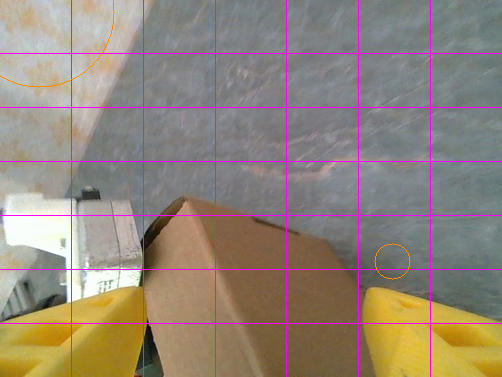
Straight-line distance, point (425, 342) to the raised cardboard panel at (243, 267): 3.1 in.
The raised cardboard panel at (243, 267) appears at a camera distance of 5.2 in.
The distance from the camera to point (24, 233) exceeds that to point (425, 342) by 3.0 in.
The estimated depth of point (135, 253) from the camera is 5.1 in.
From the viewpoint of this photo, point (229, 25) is 15.8 in away.
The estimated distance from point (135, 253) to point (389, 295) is 3.9 in.
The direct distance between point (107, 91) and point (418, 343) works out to 25.1 in.
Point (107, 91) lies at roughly 22.7 in from the camera.
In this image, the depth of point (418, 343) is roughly 2.5 in.
